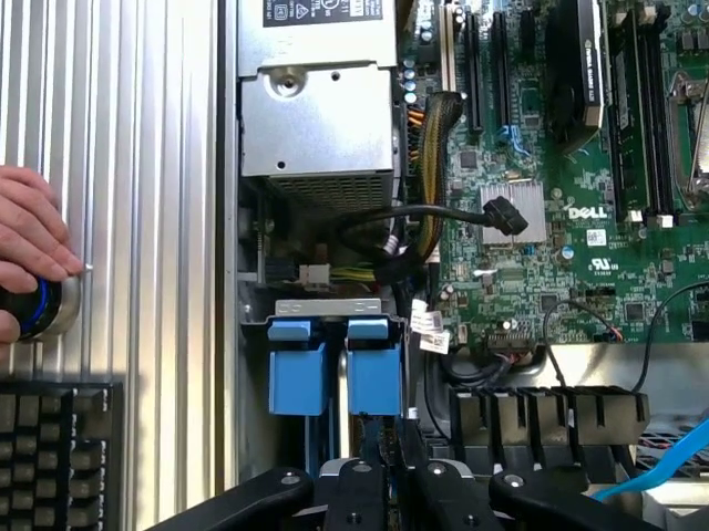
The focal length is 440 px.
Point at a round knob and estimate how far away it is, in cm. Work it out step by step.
Position in the image: (45, 312)
Edge pixels: (39, 279), (41, 337)
Apparent span = sqrt((41 - 39)^2 + (337 - 279)^2) = 58 px
True span ≈ 4.7 cm
Distance from the camera = focal length * true span / apparent span = 440 * 4.7 / 58 = 35.7 cm
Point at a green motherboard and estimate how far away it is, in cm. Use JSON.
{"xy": [622, 266], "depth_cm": 30.7}
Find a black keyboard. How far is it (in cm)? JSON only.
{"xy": [60, 428], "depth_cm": 31.2}
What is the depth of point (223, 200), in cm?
17.5
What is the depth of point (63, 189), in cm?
36.7
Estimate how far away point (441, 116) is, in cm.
24.1
